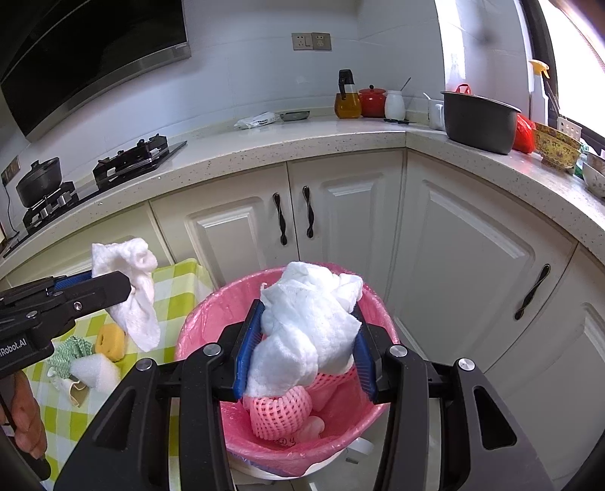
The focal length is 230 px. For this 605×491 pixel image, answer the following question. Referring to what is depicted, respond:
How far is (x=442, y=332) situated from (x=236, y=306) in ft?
1.800

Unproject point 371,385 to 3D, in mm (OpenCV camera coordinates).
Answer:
(22, 45, 65)

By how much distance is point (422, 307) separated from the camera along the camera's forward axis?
61.6cm

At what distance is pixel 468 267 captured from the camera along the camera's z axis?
15.93 inches

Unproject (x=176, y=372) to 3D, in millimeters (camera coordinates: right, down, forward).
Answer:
(-47, 45, 67)

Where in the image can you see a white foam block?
(96,372)

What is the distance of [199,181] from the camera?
0.405 m

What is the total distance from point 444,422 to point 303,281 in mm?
83

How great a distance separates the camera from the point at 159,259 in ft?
1.518

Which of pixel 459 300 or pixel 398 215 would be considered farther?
pixel 398 215

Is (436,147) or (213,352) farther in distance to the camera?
(436,147)

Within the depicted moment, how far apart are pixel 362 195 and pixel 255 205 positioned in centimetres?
25.6

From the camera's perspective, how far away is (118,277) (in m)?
0.104

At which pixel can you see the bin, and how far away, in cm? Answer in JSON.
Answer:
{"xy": [204, 321], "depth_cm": 26.0}

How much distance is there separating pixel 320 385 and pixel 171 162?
51.0 centimetres

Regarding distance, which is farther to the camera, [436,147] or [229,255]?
[229,255]

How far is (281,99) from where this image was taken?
0.838 m

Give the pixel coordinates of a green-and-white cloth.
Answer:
(70, 351)

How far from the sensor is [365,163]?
0.494 meters

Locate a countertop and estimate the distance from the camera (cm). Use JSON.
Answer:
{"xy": [303, 140], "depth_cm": 39.9}

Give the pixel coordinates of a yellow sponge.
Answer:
(110, 342)

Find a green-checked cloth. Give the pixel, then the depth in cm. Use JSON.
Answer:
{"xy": [178, 298], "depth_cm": 37.6}

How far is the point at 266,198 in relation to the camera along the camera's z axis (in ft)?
1.556
